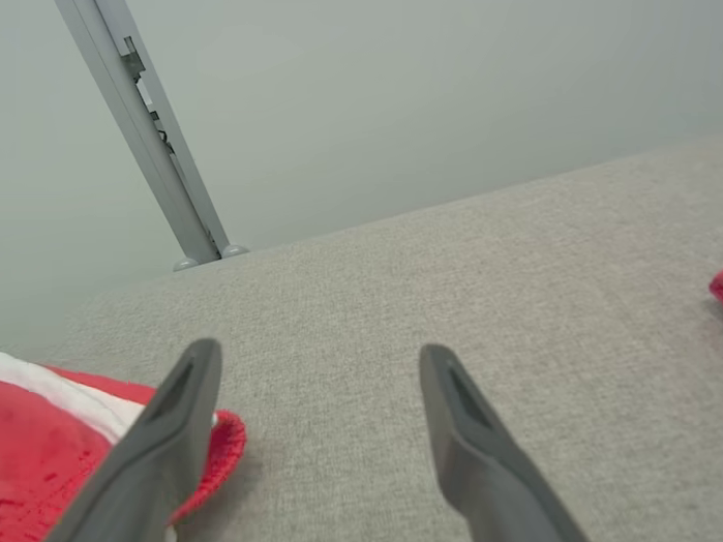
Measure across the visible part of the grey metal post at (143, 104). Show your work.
Real span ≈ 6.4 cm
Opposite edges: (115, 118), (164, 94)
Apparent span = √((164 - 115)² + (118 - 94)²) = 55 px
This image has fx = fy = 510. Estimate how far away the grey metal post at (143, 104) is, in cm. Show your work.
Depth = focal length × real span / apparent span = 510 × 6.4 / 55 = 59.3 cm
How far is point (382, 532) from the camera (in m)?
0.157
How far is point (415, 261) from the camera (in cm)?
28.4
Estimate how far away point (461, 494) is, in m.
0.081
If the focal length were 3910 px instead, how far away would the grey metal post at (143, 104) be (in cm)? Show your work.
Depth = focal length × real span / apparent span = 3910 × 6.4 / 55 = 455.0 cm
